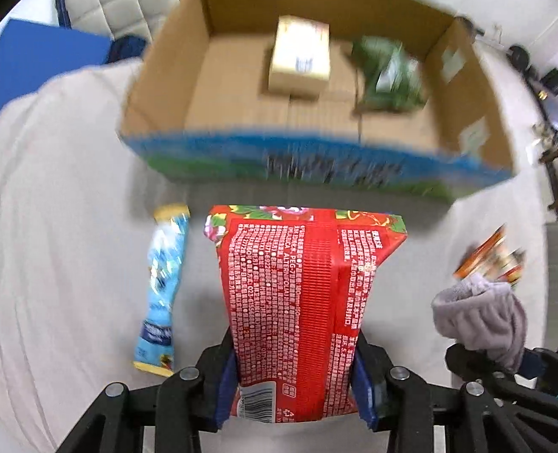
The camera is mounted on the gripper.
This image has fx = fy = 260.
For the point at (181, 296) versus the point at (297, 404), the deeper object is the point at (181, 296).
The estimated depth of the point at (165, 112) from the camera is 22.2 cm.
Looking at the point at (339, 343) and the point at (318, 41), the camera sits closer to the point at (339, 343).
The distance from the camera to the point at (156, 88) comes out to 19.9 cm.
The camera is separated from the point at (250, 192) by 25.1 cm.
The segment joining the point at (181, 296) and the point at (165, 112) has a length of 18.1 cm.
Between the point at (318, 41) and the point at (339, 343), the distance is 29.4 cm.
